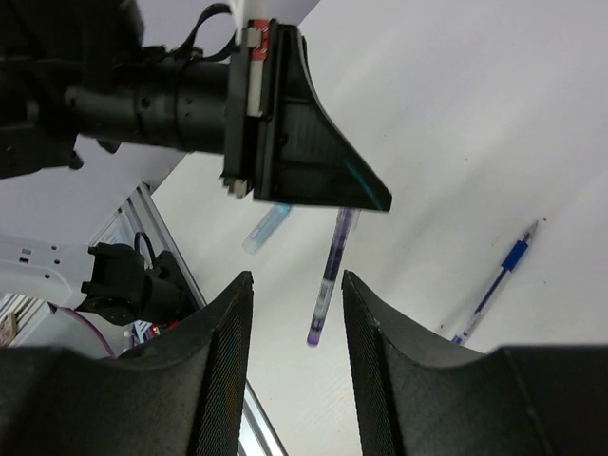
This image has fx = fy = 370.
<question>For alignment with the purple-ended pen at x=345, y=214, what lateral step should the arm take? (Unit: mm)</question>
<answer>31 mm right</answer>
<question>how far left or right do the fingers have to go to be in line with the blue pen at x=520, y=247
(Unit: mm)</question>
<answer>202 mm right</answer>
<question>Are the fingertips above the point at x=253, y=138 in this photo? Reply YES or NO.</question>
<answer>NO</answer>
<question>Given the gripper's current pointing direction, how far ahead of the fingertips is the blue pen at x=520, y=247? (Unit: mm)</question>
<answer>around 124 mm</answer>
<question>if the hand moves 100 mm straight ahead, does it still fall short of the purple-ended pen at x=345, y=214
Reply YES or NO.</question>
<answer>NO</answer>
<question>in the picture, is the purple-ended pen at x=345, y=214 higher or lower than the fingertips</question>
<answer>higher</answer>
